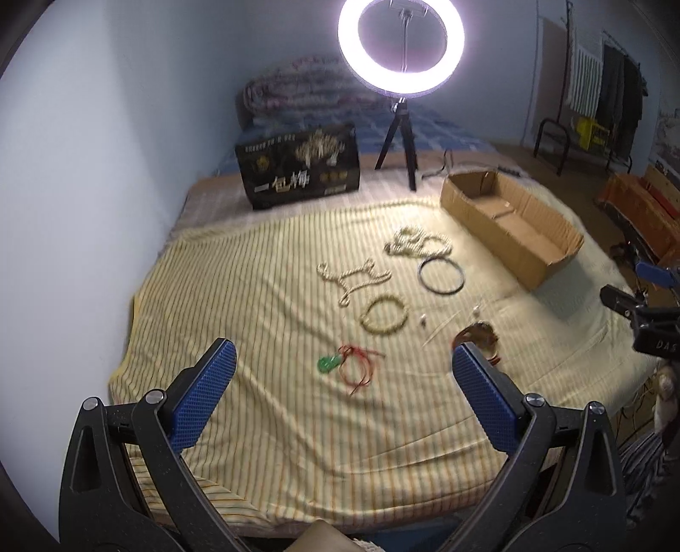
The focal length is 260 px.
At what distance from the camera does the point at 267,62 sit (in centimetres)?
110.5

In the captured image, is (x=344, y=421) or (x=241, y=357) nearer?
(x=344, y=421)

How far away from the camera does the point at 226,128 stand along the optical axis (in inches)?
34.30

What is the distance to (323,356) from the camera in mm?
295

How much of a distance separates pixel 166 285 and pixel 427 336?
1.338 feet

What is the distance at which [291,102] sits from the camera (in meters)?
1.029

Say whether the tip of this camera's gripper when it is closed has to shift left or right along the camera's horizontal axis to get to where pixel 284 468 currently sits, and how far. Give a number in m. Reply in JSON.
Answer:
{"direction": "left", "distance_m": 0.057}

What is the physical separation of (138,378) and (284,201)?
420 mm

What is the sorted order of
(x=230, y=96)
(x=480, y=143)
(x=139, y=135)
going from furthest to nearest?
(x=230, y=96) → (x=480, y=143) → (x=139, y=135)

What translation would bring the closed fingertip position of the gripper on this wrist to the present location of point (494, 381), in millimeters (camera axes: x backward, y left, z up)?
(57, -54, -5)

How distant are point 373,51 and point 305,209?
35.0 centimetres

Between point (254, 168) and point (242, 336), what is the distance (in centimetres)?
31.8

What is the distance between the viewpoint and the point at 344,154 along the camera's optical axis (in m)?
0.491

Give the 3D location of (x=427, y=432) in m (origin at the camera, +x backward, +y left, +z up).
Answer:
(-0.222, -0.089, -0.169)

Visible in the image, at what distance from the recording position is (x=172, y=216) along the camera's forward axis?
0.505 metres

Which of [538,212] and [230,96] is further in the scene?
[230,96]

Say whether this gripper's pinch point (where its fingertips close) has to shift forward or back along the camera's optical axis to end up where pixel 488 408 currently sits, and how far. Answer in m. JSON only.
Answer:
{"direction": "back", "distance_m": 0.060}

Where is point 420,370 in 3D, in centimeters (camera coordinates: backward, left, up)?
(-27.2, -9.1, -11.5)

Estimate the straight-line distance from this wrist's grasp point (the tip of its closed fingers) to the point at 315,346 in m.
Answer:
0.185

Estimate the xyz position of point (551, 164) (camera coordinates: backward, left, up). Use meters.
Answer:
(-1.513, -1.744, 0.861)

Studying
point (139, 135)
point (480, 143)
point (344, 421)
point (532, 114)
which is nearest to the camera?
point (344, 421)

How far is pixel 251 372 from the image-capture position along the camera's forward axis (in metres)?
0.277

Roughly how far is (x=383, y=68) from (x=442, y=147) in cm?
46.1

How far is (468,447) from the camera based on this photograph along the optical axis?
20.1 centimetres

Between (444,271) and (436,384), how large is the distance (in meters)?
0.172

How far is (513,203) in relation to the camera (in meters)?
0.461

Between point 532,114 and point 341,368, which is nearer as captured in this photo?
point 341,368
